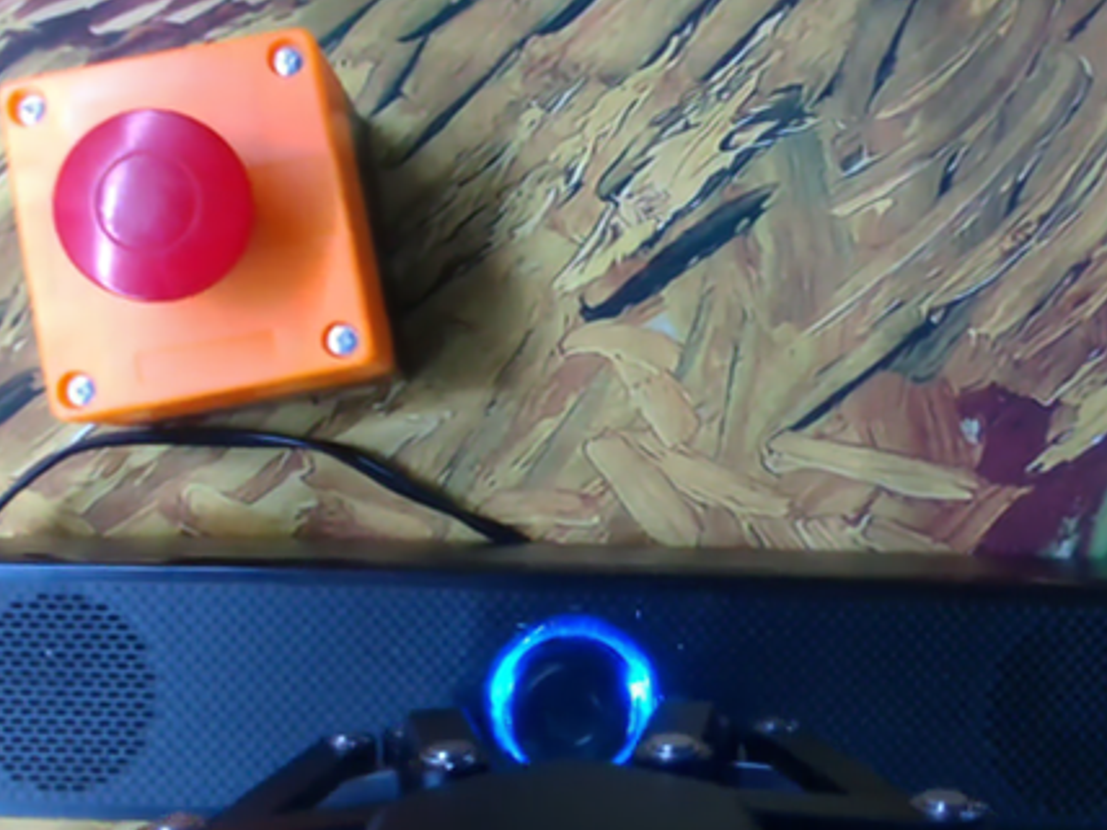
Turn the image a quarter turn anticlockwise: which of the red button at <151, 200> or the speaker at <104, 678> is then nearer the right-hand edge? the speaker
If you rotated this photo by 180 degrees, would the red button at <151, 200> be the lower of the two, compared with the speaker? yes
